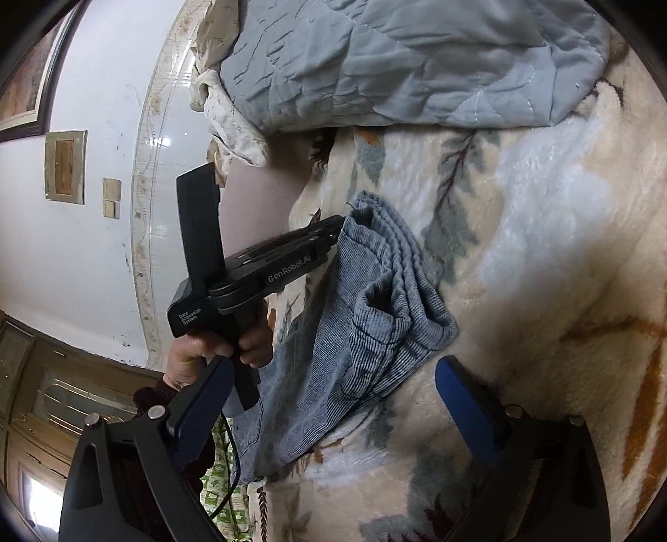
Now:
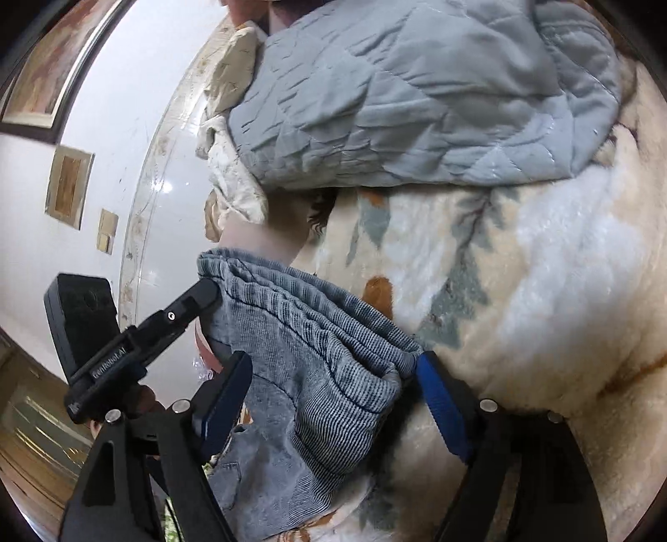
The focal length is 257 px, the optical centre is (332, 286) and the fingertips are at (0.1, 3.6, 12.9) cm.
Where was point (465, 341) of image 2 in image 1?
[459, 276]
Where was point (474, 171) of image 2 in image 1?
[457, 114]
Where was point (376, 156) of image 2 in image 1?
[365, 99]
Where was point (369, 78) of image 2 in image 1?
[350, 31]
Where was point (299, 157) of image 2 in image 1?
[293, 103]
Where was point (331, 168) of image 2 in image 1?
[325, 112]
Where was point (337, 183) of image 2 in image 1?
[333, 123]
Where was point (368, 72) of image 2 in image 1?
[348, 26]
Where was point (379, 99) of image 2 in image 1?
[360, 50]
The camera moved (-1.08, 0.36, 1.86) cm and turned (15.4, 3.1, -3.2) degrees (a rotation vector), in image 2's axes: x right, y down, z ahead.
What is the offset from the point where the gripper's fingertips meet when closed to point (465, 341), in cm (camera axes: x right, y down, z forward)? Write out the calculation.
Same point in image 1: (459, 276)
Lens distortion: too large to triangulate
Estimated depth ~ 11.1 cm
Right of the camera ~ 6.5 cm
Down from the camera ~ 2.7 cm
Offset = (right, down, depth) - fingertips = (6.5, 2.7, 11.1) - (0.1, 3.6, 12.9) = (6.4, -0.9, -1.8) cm
Is that point where the fingertips would close? no
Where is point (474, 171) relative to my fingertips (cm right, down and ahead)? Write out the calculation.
Same point in image 1: (457, 114)
Lens distortion: too large to triangulate
Estimated depth ~ 12.6 cm
Right of the camera ~ 8.5 cm
Down from the camera ~ -6.9 cm
Offset = (right, down, depth) - fingertips = (8.5, -6.9, 12.6) - (0.1, 3.6, 12.9) = (8.4, -10.5, -0.3) cm
Is that point where the fingertips would close? no
